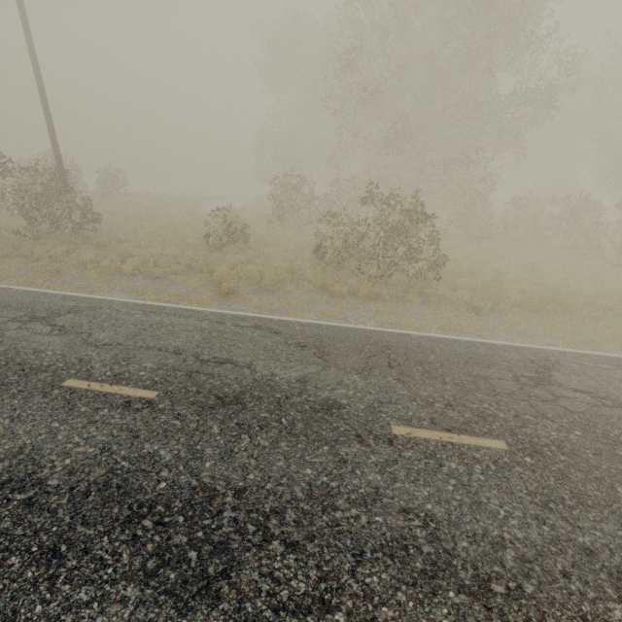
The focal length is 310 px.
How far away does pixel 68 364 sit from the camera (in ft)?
20.0

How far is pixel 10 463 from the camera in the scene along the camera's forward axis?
420 cm

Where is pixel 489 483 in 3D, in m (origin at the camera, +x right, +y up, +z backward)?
(2.46, -2.38, -4.29)

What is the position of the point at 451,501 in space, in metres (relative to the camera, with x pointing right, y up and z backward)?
(1.82, -2.47, -4.04)

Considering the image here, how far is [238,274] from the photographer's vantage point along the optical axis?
1206 cm

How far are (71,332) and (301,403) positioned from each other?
573 cm

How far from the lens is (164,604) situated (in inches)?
118

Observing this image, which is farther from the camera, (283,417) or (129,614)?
(283,417)

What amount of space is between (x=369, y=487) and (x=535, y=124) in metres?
19.4

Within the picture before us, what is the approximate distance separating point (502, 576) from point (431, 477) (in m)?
1.19

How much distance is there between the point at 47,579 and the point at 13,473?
1.65 m

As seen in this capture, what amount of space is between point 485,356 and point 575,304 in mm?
5807

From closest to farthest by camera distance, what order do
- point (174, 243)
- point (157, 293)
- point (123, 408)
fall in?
point (123, 408) < point (157, 293) < point (174, 243)

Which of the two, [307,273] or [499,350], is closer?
[499,350]

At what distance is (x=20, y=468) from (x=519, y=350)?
977 cm

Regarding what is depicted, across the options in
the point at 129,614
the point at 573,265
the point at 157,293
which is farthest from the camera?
the point at 573,265

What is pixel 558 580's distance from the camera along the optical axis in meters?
3.33

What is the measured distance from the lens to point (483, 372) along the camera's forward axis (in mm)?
6672

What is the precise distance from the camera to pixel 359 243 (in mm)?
13656

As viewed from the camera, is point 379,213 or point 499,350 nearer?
point 499,350

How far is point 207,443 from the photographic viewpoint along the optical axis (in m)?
4.62

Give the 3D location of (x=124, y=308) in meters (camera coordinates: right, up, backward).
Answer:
(-5.11, 0.07, -8.53)
